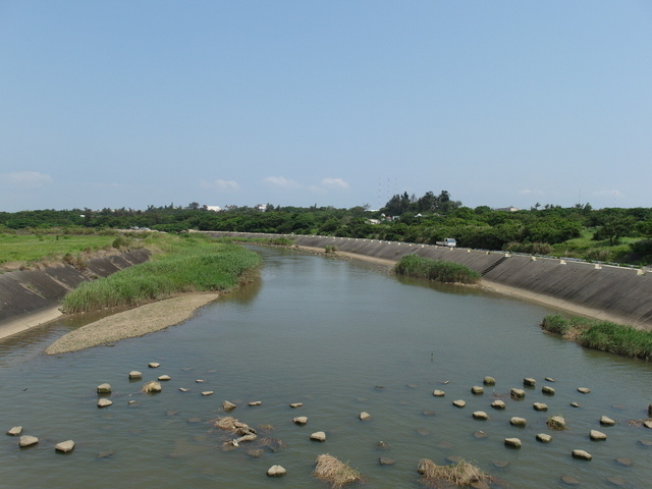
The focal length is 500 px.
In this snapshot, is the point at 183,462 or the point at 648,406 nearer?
the point at 183,462

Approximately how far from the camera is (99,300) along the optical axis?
114 ft

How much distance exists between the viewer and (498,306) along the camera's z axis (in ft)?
134

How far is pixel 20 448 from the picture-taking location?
46.9ft

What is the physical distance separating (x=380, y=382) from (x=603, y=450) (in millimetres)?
8318

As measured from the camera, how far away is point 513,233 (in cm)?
7550

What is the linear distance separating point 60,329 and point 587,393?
27.8 m

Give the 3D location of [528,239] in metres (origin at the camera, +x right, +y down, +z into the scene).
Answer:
(29.29, -0.66, 72.25)

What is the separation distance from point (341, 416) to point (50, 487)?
8.69 meters

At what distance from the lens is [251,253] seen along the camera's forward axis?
6875 cm

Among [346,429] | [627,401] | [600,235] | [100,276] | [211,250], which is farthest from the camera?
[211,250]

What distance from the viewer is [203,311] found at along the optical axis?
35906 millimetres

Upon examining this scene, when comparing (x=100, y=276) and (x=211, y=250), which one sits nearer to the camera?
(x=100, y=276)

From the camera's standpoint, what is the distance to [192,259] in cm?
5431

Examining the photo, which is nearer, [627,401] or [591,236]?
[627,401]

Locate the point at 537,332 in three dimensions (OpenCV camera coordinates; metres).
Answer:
(12.93, 5.39, 30.52)

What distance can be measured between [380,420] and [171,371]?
9.84m

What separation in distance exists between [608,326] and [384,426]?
17.2 metres

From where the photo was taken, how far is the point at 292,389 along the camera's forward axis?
1952cm

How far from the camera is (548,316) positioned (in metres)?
32.1

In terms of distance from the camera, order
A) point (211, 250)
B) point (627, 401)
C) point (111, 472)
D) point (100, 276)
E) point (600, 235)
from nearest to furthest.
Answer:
point (111, 472)
point (627, 401)
point (100, 276)
point (600, 235)
point (211, 250)

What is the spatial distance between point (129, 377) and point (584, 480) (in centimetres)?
1662

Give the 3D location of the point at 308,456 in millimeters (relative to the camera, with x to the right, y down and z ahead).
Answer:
(-506, 6025, 14148)
